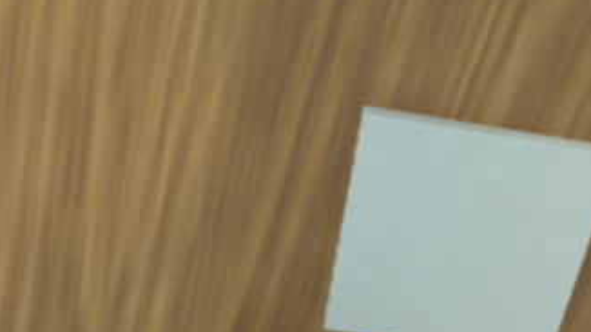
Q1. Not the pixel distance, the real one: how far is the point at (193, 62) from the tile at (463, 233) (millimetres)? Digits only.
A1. 92

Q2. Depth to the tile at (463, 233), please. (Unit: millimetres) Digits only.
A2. 205

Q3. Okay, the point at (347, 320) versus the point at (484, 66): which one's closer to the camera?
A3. point at (484, 66)

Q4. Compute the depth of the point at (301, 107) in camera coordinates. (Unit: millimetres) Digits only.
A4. 199

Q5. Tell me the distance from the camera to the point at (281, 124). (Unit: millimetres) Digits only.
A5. 202

